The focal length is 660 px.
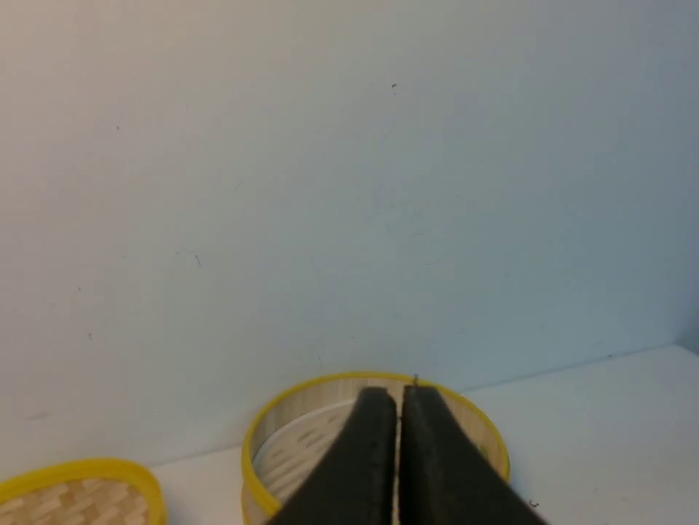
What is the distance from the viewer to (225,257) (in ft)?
2.161

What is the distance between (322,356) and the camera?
75.2 centimetres

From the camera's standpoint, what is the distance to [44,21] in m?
0.526

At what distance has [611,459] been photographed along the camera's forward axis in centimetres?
74.2

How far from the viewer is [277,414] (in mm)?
712

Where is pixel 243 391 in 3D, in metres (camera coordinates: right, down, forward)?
(-0.116, 0.141, 0.728)

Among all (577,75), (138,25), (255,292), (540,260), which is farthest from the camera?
(540,260)

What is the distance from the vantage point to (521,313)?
2.788 feet

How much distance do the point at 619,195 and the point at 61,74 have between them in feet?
2.140

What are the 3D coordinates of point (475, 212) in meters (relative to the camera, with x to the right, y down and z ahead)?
(0.146, -0.058, 0.757)

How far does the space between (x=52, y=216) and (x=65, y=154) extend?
0.181 ft

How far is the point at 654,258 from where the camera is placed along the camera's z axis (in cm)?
90.9

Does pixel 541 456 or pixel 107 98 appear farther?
pixel 541 456

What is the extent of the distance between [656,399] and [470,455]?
88.4 cm

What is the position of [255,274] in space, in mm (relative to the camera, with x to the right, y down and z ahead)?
(-95, 12, 679)

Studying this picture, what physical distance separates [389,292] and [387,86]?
232 millimetres

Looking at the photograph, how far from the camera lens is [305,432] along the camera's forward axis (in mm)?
717

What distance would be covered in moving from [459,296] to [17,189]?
481 mm

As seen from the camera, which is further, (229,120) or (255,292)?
(255,292)

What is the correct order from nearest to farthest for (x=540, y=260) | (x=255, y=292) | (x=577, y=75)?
(x=255, y=292) → (x=577, y=75) → (x=540, y=260)

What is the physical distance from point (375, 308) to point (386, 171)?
0.531 ft

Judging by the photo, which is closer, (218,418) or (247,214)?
(247,214)

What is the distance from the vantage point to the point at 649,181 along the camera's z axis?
2.780 ft
